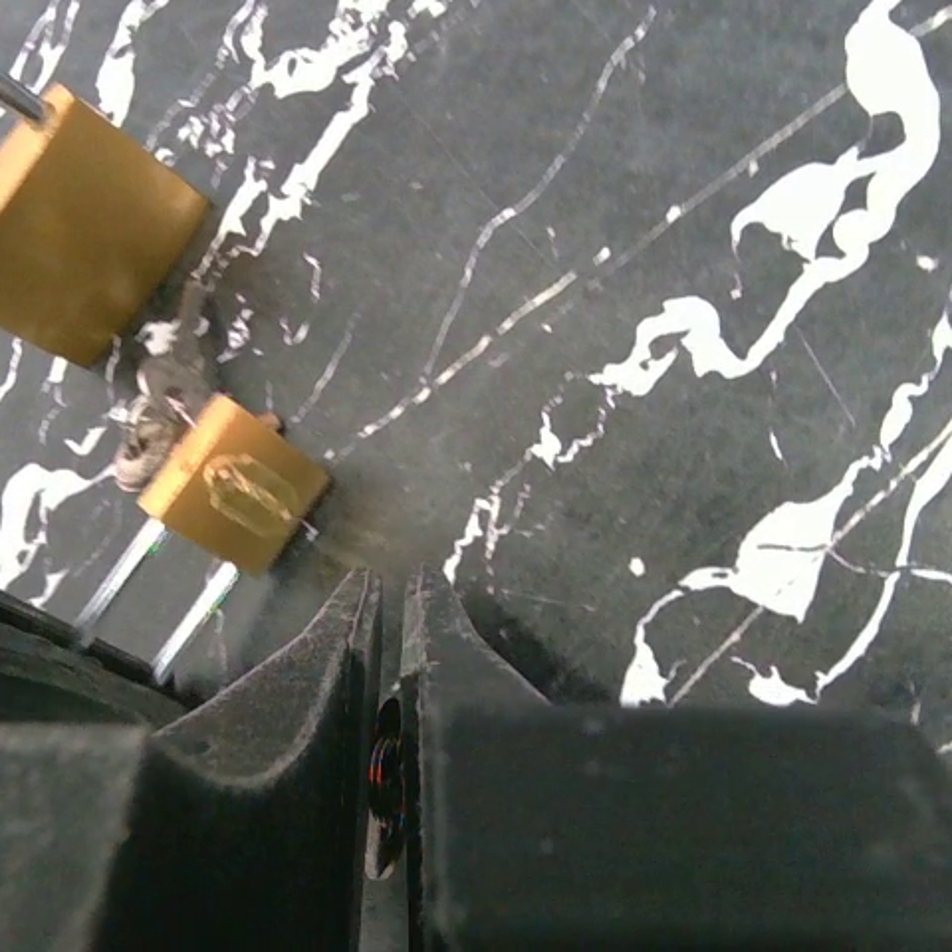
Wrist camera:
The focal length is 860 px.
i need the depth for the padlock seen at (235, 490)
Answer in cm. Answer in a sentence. From the lens, the padlock seen at (235, 490) is about 16.0 cm away.
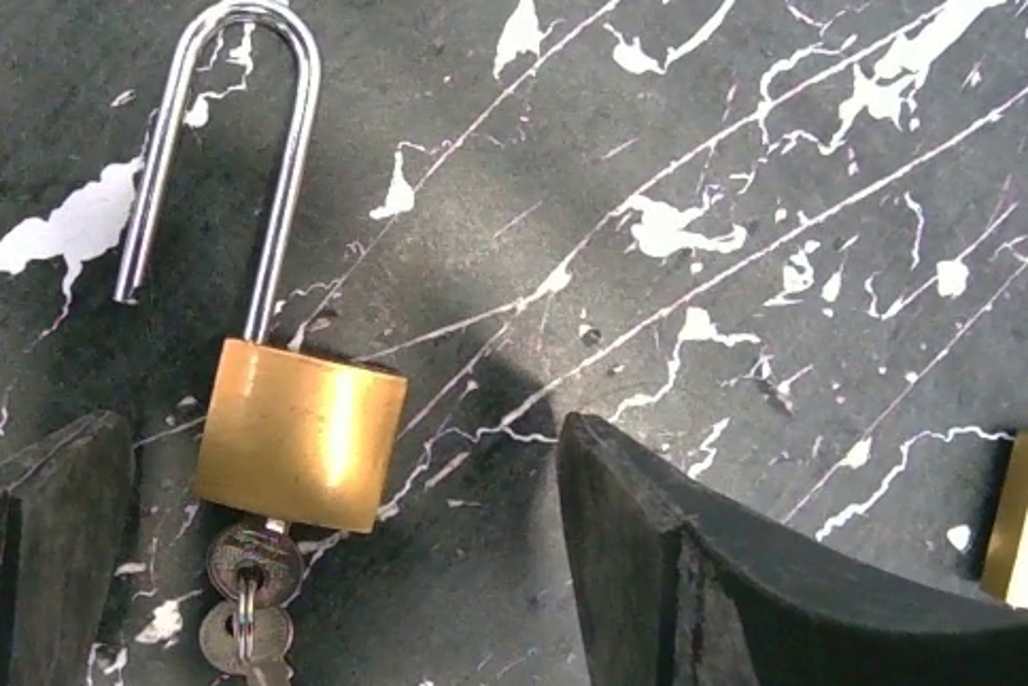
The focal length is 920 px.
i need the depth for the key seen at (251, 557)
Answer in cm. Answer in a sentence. From the lens, the key seen at (251, 557) is about 14.9 cm away.
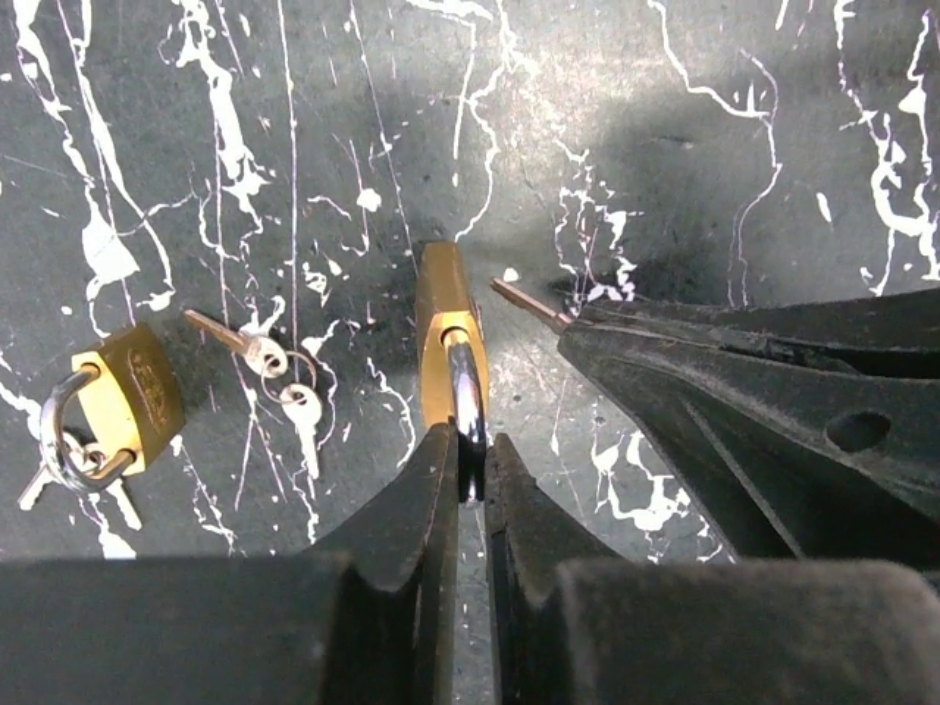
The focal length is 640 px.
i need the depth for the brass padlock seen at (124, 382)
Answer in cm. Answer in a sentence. From the lens, the brass padlock seen at (124, 382) is about 17.2 cm away.
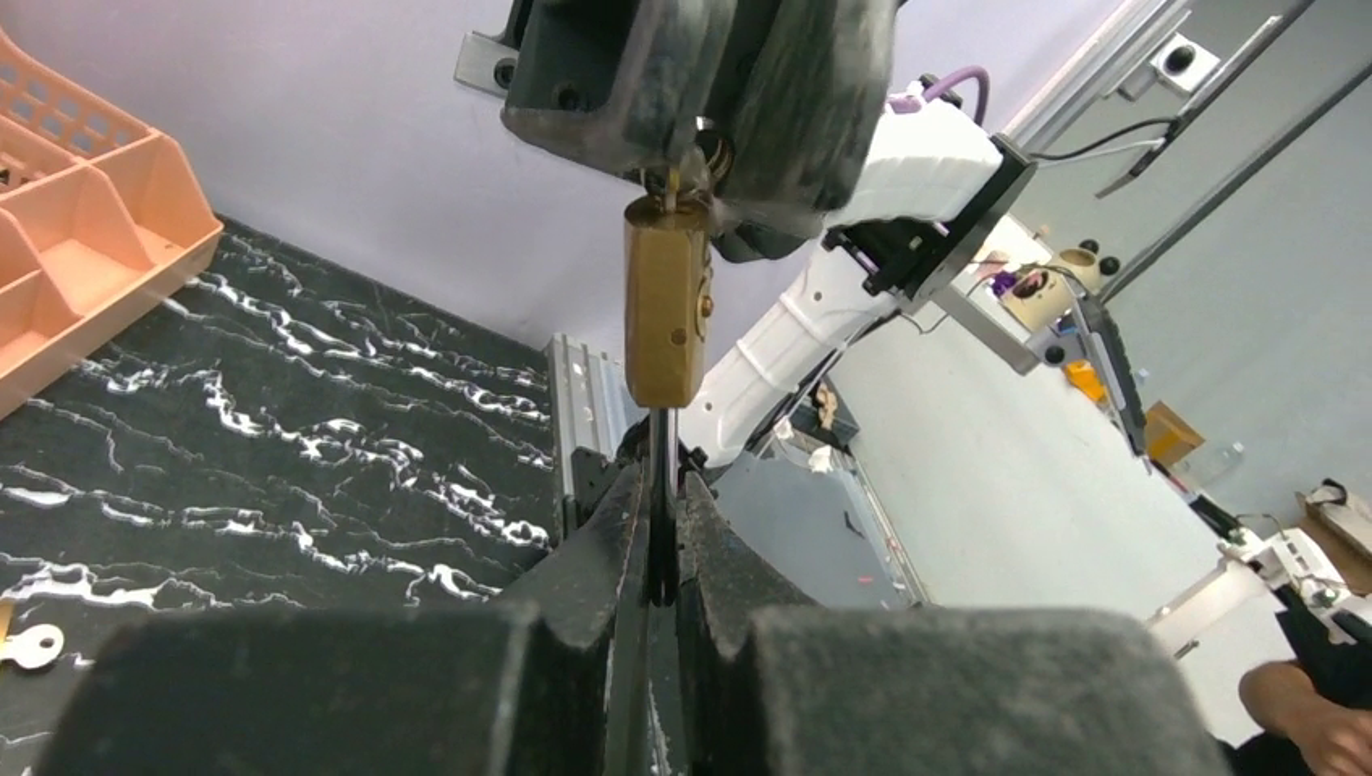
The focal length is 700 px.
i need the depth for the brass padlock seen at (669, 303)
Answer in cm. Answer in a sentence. From the lens, the brass padlock seen at (669, 303) is about 11.2 cm away.
